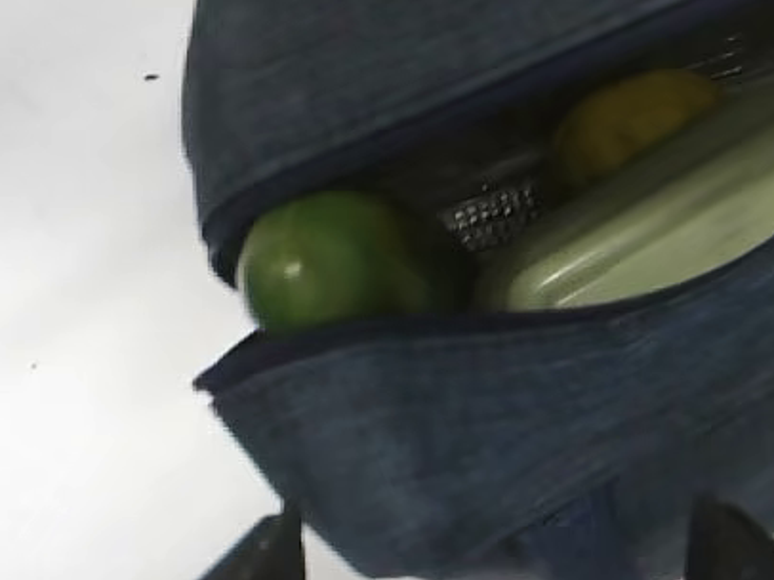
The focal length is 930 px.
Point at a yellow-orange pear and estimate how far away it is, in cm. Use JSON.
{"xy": [631, 119], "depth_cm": 32.1}
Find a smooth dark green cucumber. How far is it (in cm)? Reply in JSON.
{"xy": [330, 262], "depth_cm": 18.7}
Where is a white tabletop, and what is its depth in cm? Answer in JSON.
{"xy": [42, 329], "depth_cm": 38.0}
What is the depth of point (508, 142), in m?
0.358
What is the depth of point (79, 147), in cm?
42.6
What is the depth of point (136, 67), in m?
0.447
